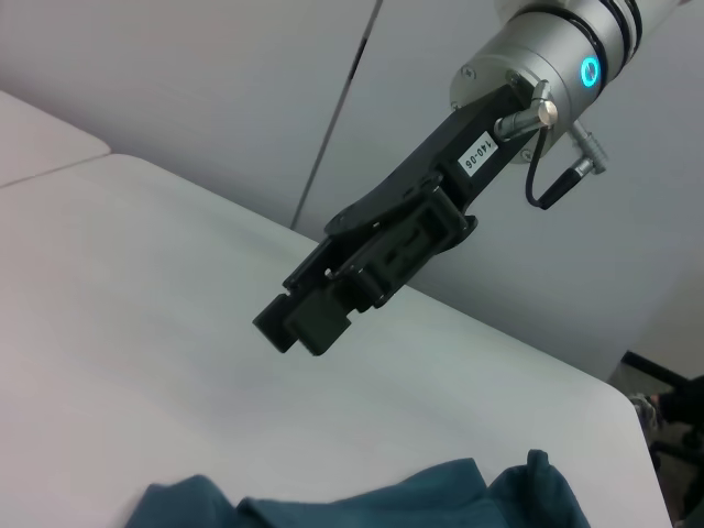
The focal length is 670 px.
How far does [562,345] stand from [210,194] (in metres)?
0.417

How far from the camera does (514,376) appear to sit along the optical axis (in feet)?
2.023

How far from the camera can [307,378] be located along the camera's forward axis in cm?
48.9

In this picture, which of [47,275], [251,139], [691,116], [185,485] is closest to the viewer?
[185,485]

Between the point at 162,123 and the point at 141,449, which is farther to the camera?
the point at 162,123

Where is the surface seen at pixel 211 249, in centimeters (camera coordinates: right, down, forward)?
(-12.3, -1.8, 61.9)

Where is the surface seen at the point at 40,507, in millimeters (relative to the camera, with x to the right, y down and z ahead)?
(-142, 112, 315)

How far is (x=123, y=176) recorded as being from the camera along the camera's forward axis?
0.693 metres

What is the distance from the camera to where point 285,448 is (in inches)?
16.33

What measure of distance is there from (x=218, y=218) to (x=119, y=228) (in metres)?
0.118

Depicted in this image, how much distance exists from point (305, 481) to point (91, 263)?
251 millimetres

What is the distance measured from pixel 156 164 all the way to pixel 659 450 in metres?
1.967

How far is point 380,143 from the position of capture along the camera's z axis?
27.61 inches

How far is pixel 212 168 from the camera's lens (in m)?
0.762

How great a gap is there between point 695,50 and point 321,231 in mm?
400

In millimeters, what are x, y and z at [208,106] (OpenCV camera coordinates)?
(-149, -178, 736)

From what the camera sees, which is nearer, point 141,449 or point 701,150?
point 141,449

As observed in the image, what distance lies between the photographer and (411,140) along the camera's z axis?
690mm

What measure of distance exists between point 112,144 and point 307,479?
0.527 metres

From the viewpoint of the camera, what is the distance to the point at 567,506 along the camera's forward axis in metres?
0.384

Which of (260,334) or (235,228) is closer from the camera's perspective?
(260,334)

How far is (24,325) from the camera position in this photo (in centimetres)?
42.9

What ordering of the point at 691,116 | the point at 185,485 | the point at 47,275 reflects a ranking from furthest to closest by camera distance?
1. the point at 691,116
2. the point at 47,275
3. the point at 185,485
